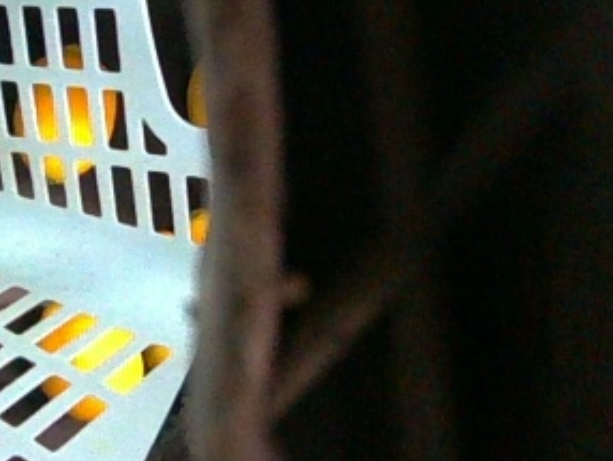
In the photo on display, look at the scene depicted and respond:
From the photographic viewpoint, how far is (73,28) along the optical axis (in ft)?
0.916

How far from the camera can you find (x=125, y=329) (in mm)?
280

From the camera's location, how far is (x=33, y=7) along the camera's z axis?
0.917 ft

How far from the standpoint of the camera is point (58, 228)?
1.012 feet

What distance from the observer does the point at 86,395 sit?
0.257m

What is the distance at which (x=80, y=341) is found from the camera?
27.5cm

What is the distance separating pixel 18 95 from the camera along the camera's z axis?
11.66 inches
